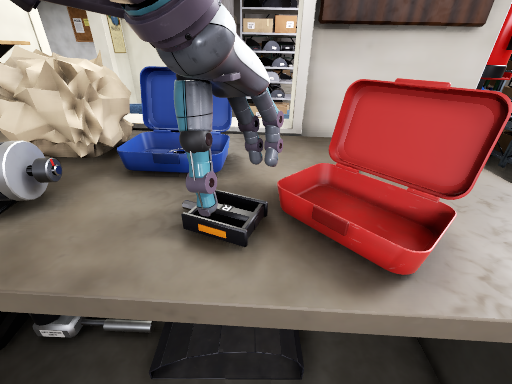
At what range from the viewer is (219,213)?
344 mm

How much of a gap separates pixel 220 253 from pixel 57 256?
0.622 feet

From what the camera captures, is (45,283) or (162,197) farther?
(162,197)

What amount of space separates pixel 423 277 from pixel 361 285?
0.074 metres

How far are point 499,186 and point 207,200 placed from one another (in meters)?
0.558

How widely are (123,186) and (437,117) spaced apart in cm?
51.0

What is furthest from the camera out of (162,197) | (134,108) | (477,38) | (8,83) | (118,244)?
(134,108)

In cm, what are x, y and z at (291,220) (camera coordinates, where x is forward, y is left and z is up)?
(36.7, -5.2, -4.2)

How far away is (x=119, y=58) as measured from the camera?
294.8cm

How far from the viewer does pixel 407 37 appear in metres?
0.623

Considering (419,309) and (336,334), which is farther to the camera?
(336,334)

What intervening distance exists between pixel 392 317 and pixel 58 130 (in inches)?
25.27

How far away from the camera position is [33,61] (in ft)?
1.573

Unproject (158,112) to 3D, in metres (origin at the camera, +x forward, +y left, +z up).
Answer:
(0.613, 0.237, 0.193)

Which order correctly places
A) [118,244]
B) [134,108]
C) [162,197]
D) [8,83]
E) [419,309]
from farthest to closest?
[134,108] → [8,83] → [162,197] → [118,244] → [419,309]

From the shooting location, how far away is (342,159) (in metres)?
0.459

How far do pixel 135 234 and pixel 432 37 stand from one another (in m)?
0.791

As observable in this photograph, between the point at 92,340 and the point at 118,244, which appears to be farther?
the point at 92,340

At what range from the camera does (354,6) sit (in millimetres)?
578

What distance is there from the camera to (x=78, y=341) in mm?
670

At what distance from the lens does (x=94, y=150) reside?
0.553 metres

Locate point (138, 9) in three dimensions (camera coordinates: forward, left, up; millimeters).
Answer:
(151, 71, 110)

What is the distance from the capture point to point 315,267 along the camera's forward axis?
0.946 feet
